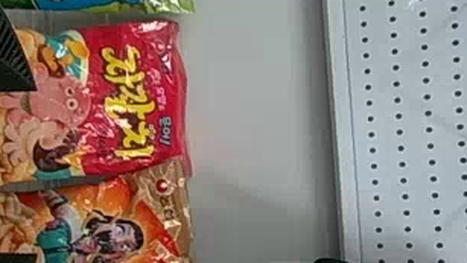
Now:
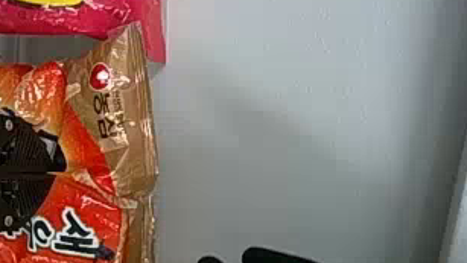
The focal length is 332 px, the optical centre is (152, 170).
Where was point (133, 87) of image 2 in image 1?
[178, 189]
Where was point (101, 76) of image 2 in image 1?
[162, 185]
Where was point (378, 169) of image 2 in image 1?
[304, 210]
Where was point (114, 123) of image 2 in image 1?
[173, 211]
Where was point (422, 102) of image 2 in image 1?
[315, 176]
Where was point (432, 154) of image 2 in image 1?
[325, 199]
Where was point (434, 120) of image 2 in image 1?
[321, 184]
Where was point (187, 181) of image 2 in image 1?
[206, 236]
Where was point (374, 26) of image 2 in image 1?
[287, 143]
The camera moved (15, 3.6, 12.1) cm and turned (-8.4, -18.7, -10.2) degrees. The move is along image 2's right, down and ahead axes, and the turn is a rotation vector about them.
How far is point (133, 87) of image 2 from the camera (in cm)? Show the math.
Match in image 1: (178, 189)
Lens distortion: small
Corrected for the turn = (178, 189) rotated by (8.4, 18.7, 10.2) degrees = (294, 155)
Disparity in x = 294 - 133 = 161 px
Pixels from centre = 294 - 152 = 142 px
Depth = (focal length × move right - pixels from centre × move ahead) / disparity = (332 × 15 - 142 × 12.1) / 161 = (4980 - 1718.2) / 161 = 3261.8 / 161 = 20.3 cm
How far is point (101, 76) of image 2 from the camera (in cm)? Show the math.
Match in image 1: (162, 185)
Lens distortion: small
Corrected for the turn = (162, 185) rotated by (8.4, 18.7, 10.2) degrees = (277, 147)
Disparity in x = 277 - 101 = 176 px
Pixels from centre = 277 - 152 = 125 px
Depth = (focal length × move right - pixels from centre × move ahead) / disparity = (332 × 15 - 125 × 12.1) / 176 = (4980 - 1512.5) / 176 = 3467.5 / 176 = 19.7 cm
